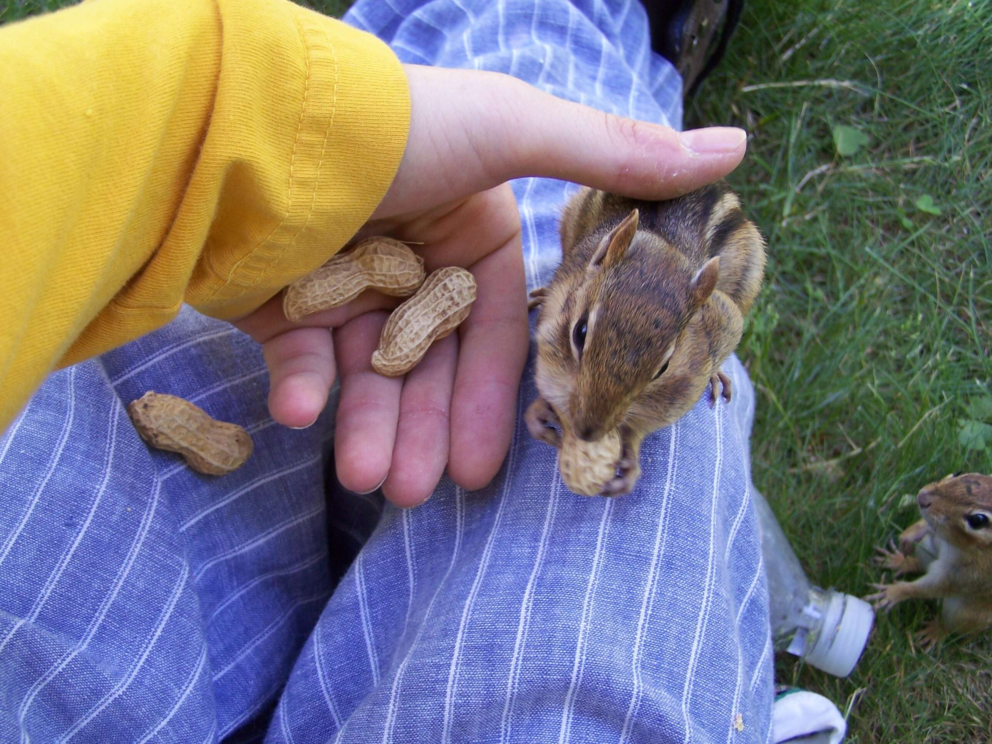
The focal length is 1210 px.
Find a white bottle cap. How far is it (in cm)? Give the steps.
Position in the image: (844, 635)
Opposite edges: (827, 672), (856, 597)
Span in the image = sqrt((856 - 827)^2 + (672 - 597)^2) = 80 px
Physical span ≈ 2.8 cm
Distance = focal length * physical span / span in the image = 1210 * 2.8 / 80 = 42.4 cm
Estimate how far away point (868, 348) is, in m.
0.485
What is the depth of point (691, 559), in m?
0.332
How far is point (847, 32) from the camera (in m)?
0.521
